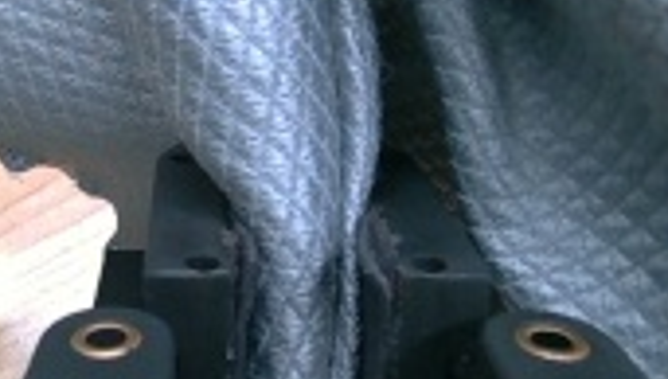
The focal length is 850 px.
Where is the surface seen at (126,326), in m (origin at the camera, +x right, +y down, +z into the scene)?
(-0.018, 0.012, 0.072)

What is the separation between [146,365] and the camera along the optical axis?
0.07 m

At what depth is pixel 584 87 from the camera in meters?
0.09

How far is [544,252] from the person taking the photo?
97 mm

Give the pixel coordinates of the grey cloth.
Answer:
(384, 21)

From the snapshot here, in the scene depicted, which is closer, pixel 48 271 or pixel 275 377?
pixel 275 377

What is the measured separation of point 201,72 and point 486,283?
0.110 feet

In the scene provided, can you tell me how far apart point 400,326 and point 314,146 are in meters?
0.02

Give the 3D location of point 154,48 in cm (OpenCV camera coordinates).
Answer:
(-1.8, -1.4, 8.4)

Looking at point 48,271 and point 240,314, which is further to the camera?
point 48,271

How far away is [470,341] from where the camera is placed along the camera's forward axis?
7.8 cm

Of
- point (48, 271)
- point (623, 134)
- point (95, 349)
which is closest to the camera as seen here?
point (95, 349)

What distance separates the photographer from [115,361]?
0.07 metres

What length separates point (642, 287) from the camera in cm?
9.5

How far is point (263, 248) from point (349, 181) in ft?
0.04

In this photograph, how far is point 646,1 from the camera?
83mm

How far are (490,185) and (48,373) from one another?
0.05m

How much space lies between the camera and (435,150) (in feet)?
0.33
